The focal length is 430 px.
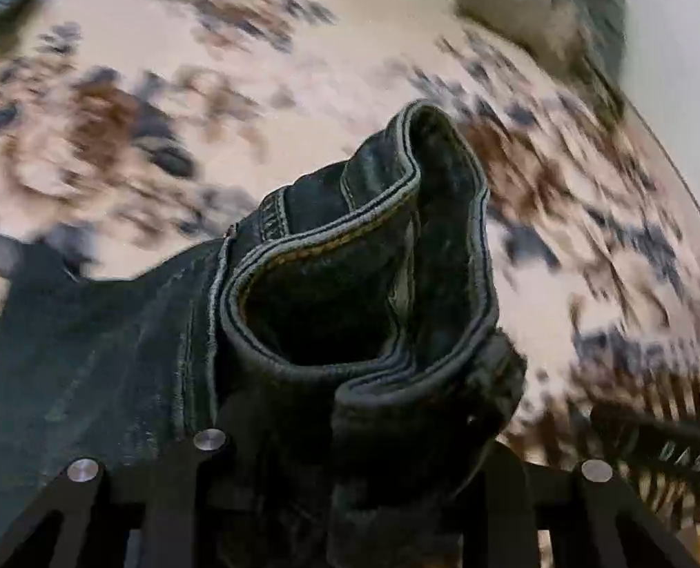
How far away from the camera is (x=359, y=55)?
1.413 feet

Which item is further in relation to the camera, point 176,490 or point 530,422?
point 530,422

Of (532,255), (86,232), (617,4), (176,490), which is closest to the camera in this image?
(176,490)

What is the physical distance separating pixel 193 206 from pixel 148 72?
19.4cm

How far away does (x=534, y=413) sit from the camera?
27.8cm

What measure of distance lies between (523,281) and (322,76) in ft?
0.940

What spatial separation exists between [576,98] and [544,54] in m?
0.079

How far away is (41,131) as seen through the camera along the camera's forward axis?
0.303m

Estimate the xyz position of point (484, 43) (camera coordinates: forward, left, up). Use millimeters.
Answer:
(512, -201, 343)

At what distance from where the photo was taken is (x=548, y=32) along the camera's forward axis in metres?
0.463

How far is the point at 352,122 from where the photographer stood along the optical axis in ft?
1.231

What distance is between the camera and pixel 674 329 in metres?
0.341

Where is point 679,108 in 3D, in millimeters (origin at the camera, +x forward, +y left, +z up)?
(437, -496, 244)

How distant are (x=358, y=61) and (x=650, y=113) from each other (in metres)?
0.468

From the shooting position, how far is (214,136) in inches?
13.21

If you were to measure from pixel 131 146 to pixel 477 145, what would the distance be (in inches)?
13.18

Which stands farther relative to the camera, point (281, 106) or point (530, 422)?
point (281, 106)

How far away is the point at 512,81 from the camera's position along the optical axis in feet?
1.573

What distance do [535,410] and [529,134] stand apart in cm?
31.3

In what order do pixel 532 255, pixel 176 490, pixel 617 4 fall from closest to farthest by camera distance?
pixel 176 490, pixel 532 255, pixel 617 4

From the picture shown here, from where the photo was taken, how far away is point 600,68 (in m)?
0.462

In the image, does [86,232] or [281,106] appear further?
[281,106]

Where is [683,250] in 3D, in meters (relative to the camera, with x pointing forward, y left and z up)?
(0.401, -0.417, 0.031)
